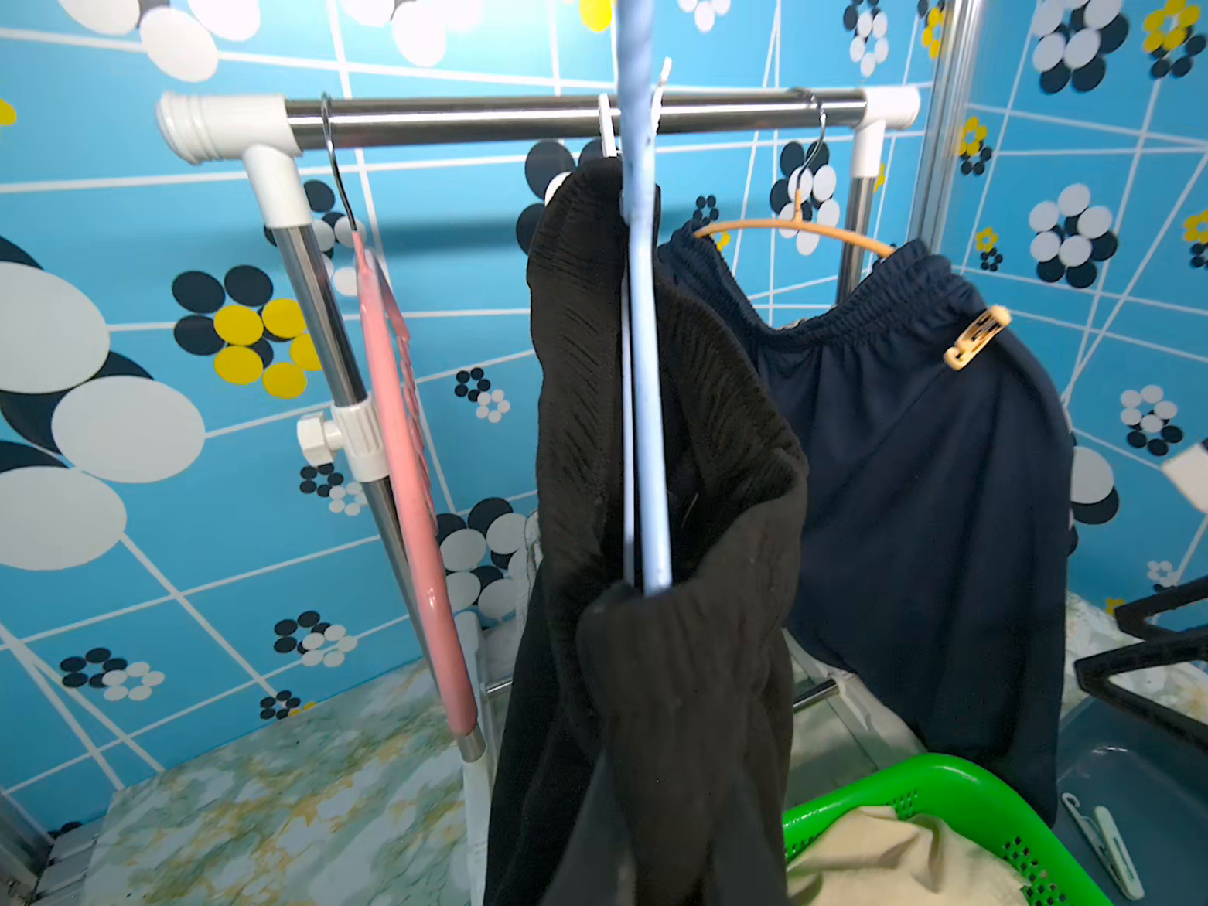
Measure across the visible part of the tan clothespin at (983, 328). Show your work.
Actual span ~ 5.2 cm
Edges: (947, 364), (1005, 308)
Apparent span = sqrt((1005 - 947)**2 + (364 - 308)**2) = 81 px
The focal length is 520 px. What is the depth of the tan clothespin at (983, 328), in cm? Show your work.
Depth = focal length * actual span / apparent span = 520 * 5.2 / 81 = 33.4 cm
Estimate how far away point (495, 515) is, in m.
0.651
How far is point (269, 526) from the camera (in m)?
0.523
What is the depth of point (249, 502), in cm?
50.5
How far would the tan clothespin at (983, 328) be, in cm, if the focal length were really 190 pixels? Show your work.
Depth = focal length * actual span / apparent span = 190 * 5.2 / 81 = 12.2 cm
